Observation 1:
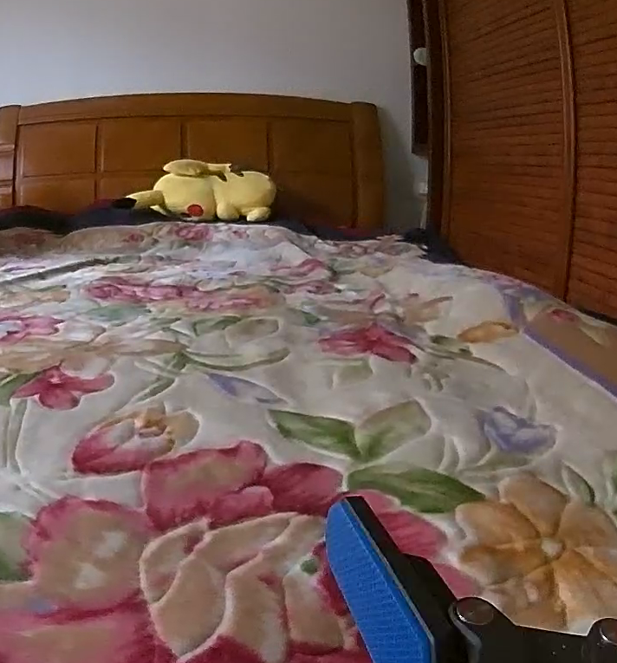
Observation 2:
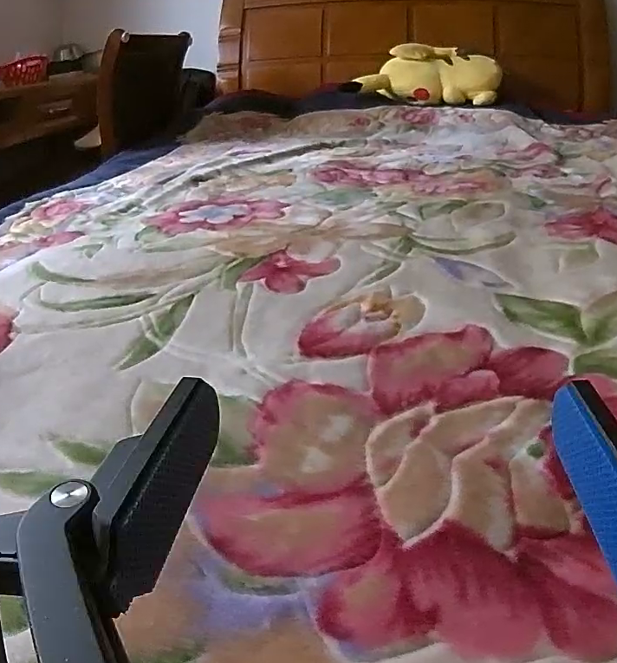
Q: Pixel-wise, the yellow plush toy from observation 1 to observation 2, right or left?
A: right
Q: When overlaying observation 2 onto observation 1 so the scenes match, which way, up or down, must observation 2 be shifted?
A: down
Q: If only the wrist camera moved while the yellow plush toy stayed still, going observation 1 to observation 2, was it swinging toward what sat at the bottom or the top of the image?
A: the bottom
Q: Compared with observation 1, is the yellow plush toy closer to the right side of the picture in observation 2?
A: yes
